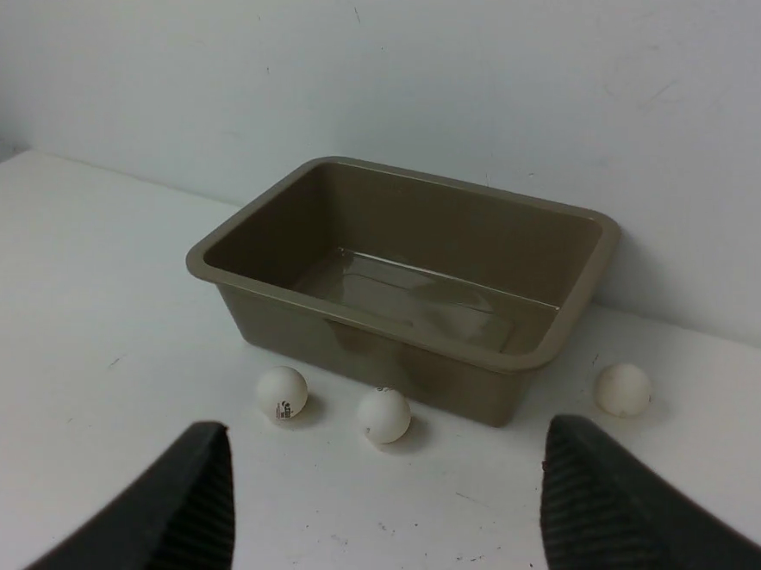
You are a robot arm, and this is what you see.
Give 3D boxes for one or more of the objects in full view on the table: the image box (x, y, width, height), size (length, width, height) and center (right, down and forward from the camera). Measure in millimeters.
- white ball: [357, 387, 55, 57], [36, 21, 38], [3, 100, 566] mm
- white ball: [256, 366, 52, 54], [35, 24, 35], [-74, 87, 590] mm

